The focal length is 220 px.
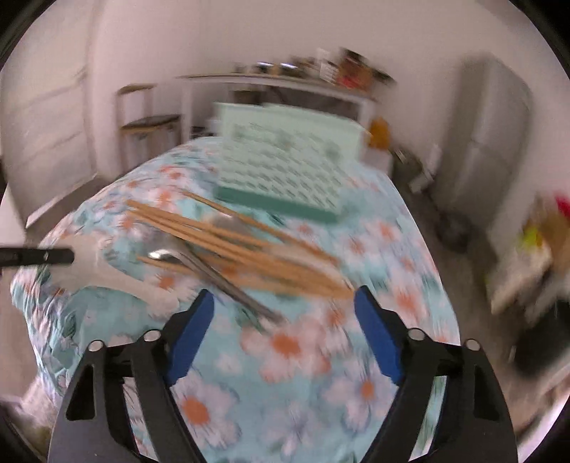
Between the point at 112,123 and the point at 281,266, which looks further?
the point at 112,123

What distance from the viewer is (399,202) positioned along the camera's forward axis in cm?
40.2

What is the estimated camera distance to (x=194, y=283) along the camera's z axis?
18.7 centimetres

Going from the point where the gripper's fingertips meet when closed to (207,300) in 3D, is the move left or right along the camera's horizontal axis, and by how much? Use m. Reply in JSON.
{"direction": "left", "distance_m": 0.037}

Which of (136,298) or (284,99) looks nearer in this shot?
(136,298)

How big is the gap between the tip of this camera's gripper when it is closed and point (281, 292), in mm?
72

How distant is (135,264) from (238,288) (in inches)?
4.45

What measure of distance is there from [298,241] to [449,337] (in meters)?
0.21

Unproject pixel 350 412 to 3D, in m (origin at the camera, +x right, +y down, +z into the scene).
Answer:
(0.049, 0.129, 0.115)

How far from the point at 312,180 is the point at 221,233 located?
13.6cm

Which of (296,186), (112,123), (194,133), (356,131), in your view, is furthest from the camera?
(194,133)

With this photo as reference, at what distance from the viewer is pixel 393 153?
5.709ft

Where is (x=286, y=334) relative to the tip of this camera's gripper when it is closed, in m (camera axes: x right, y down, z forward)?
(0.002, 0.045, 0.037)

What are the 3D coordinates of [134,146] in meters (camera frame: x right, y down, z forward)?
(-1.205, -0.721, 1.387)

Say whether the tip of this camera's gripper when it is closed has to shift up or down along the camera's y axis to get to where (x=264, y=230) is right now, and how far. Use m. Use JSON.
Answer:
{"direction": "up", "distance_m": 0.042}

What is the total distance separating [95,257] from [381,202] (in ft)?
1.46

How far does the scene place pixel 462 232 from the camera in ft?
3.72

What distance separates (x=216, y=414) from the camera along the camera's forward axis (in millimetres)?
105

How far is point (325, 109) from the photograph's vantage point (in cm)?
172.4

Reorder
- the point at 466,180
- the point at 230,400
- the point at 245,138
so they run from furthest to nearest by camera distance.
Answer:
the point at 466,180
the point at 245,138
the point at 230,400

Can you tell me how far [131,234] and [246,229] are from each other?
0.14 m

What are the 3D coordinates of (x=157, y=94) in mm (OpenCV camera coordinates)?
(-1054, -1192, 1350)

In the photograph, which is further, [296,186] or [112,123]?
[112,123]

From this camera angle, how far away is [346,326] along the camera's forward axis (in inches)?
7.00

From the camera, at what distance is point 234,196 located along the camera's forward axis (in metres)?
0.31

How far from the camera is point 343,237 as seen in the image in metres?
0.28

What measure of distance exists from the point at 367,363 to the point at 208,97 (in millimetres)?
2547
